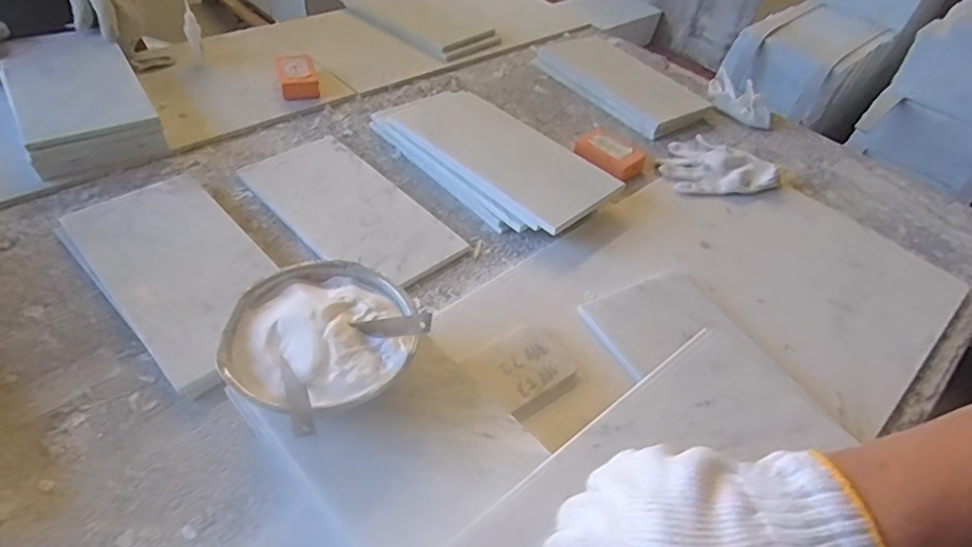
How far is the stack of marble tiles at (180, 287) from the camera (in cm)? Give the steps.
Endpoints: (83, 208), (217, 384)
Real span ≈ 24.1 cm
Span in pixels = √((217 - 83)² + (384 - 208)²) = 221 px
Focal length ≈ 590 px
Distance from the camera = focal length · real span / span in pixels = 590 · 24.1 / 221 = 64.3 cm
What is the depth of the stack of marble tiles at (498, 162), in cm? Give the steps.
Endpoints: (399, 105), (586, 215)
Real span ≈ 30.8 cm
Span in pixels = √((586 - 399)² + (215 - 105)²) = 217 px
Distance from the camera = focal length · real span / span in pixels = 590 · 30.8 / 217 = 83.7 cm
